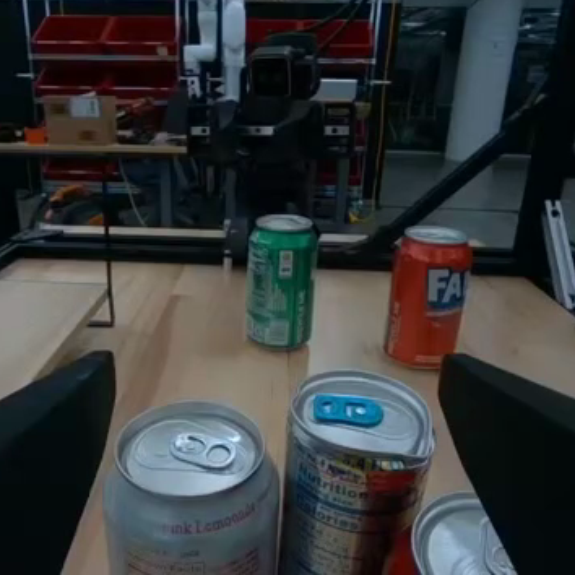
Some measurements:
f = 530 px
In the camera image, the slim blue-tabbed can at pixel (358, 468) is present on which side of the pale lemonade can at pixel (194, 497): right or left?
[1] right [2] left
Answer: 1
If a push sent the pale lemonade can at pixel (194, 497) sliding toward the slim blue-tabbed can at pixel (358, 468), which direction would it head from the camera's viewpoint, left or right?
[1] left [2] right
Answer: 2
